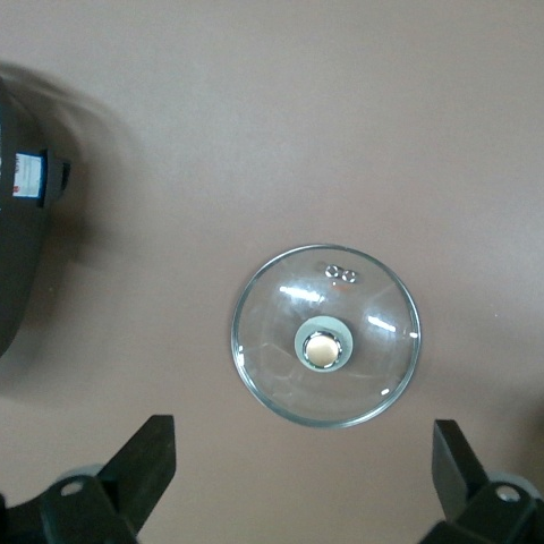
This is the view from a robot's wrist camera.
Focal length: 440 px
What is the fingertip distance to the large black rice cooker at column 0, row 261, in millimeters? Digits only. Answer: 442
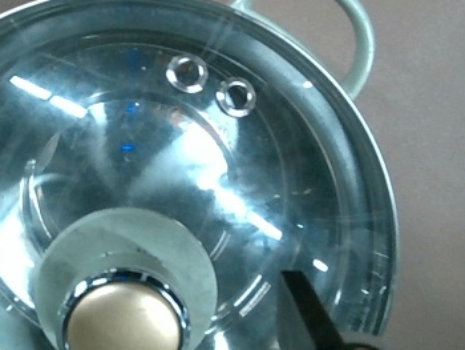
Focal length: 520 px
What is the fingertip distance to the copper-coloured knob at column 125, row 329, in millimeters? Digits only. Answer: 13
